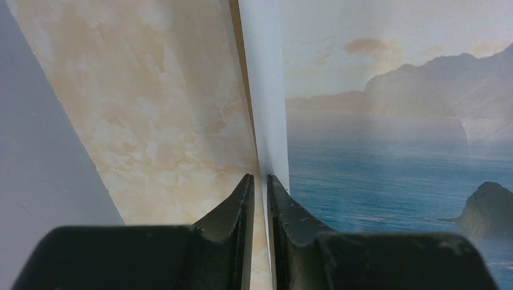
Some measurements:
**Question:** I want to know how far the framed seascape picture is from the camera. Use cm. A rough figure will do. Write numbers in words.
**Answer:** twelve centimetres

